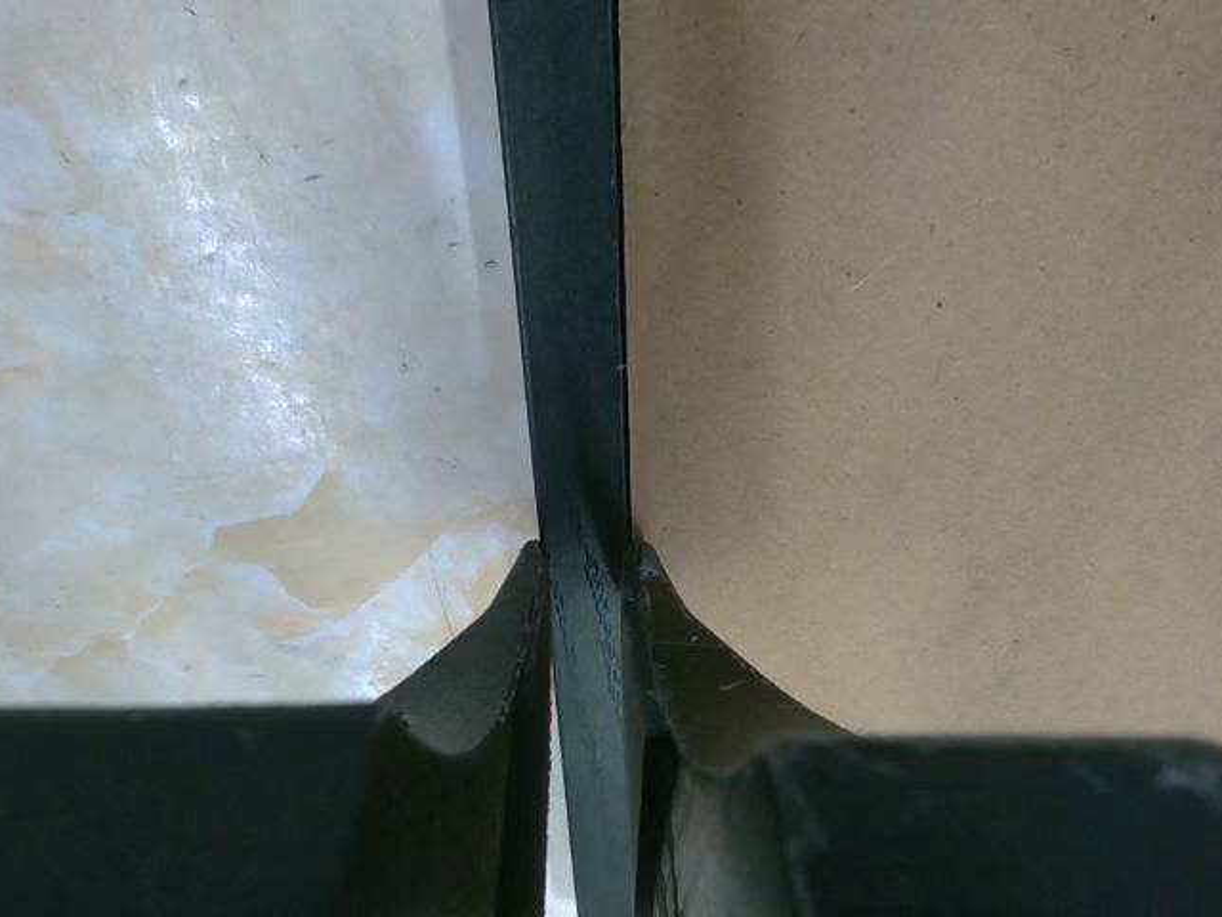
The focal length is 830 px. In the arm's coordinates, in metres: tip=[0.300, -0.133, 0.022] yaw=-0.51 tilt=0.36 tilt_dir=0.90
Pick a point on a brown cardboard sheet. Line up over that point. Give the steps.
Brown cardboard sheet: pixel (1009, 218)
Going straight down, the gripper lands at: (589, 539)
Offset right in the image ≈ 0.063 m
Offset up in the image ≈ 0.062 m
Image right, in the arm's axes = (cos(yaw), sin(yaw)) = (cos(-0.51), sin(-0.51)) = (0.873, -0.488)
Image up, in the arm's axes = (-sin(yaw), cos(yaw)) = (0.488, 0.873)
Move = offset right × image right + offset up × image up = 0.063 × (0.873, -0.488) + 0.062 × (0.488, 0.873) = (0.085, 0.023) m
Target = tip + move = (0.300, -0.133) + (0.085, 0.023) = (0.385, -0.110) m
Length of the move = √(0.085² + 0.023²) = 0.088 m
Already lined up (within 0.02 m)? 0.088 ≥ 0.02, so no
